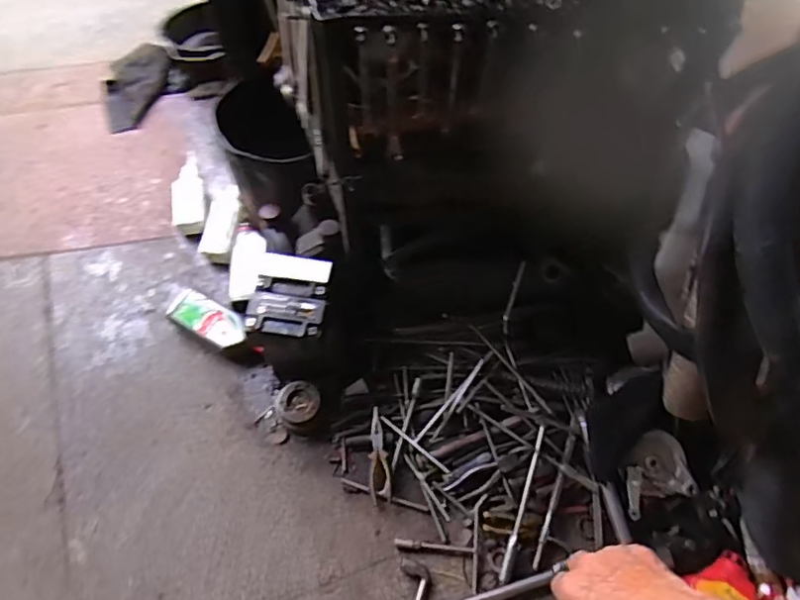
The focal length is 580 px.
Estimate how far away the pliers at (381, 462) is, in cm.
118.0
